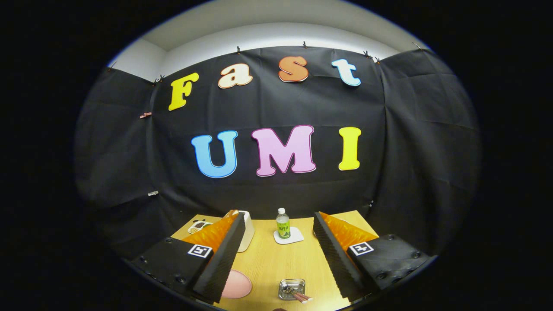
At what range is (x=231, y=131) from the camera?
803mm

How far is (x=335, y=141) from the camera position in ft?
2.68

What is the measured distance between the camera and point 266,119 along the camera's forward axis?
0.79 m

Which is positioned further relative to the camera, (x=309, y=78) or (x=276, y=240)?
(x=309, y=78)

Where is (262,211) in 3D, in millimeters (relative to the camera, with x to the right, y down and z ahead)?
(-113, 383, 884)

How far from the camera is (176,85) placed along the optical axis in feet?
2.45

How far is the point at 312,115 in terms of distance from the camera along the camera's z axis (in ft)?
2.61

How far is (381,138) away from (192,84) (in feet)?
4.82

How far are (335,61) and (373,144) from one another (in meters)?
0.78

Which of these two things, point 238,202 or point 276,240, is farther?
point 238,202

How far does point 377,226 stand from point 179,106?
1896 mm

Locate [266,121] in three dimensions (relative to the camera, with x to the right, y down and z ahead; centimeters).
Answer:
(-7.9, -26.5, 79.4)

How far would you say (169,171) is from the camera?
0.85 m

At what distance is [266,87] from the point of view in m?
0.77

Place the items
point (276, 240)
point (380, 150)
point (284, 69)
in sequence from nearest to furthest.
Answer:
point (276, 240), point (284, 69), point (380, 150)

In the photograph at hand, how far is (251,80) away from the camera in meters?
0.76

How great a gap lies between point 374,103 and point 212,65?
1258 millimetres

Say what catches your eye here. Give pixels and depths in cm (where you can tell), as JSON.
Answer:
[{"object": "pink plate", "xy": [238, 284]}, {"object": "white square coaster", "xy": [296, 236], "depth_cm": 60.8}, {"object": "tall white container", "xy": [247, 230]}, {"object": "shiny wire cutlery holder", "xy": [291, 288]}, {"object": "small white dish", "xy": [198, 225], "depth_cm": 70.6}, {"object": "pale wooden counter", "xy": [272, 263], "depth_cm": 42.9}]
